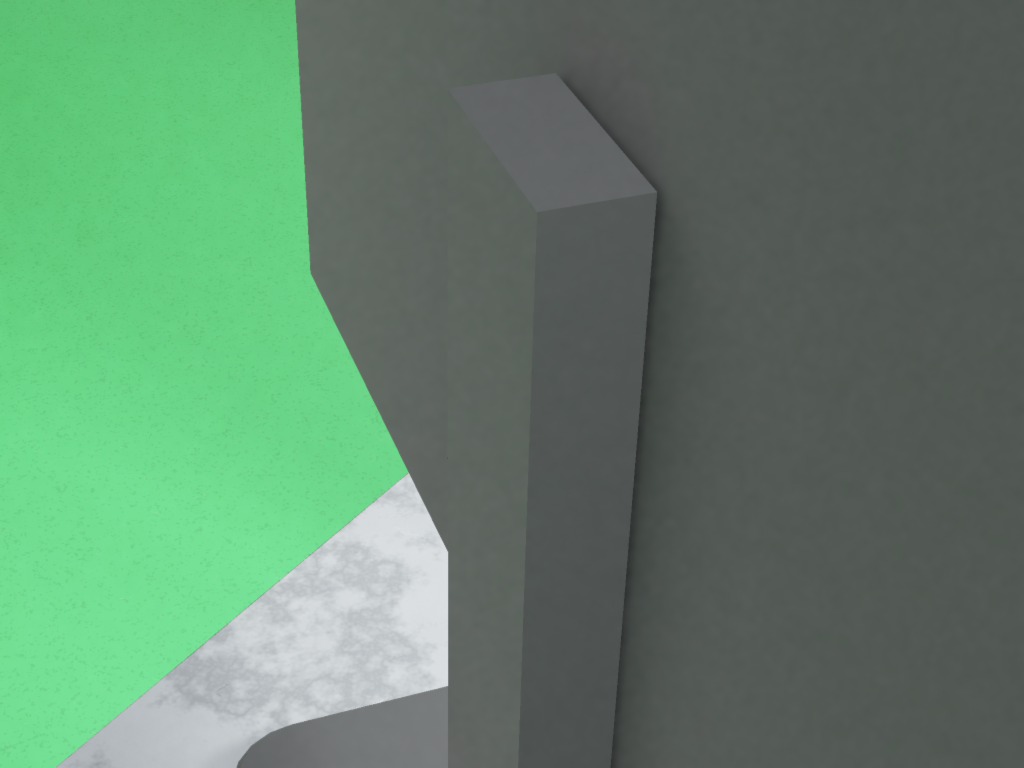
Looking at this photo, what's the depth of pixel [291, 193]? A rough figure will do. 217 cm
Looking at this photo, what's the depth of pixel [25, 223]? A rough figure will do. 209 cm
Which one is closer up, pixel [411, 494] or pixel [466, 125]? pixel [466, 125]
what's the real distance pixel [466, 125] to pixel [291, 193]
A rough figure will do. 183 cm
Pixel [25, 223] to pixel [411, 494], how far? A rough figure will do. 152 cm
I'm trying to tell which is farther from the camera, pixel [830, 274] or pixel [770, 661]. pixel [770, 661]
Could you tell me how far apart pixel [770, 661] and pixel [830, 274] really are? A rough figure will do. 9 cm
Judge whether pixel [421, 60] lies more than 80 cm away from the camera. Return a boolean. false
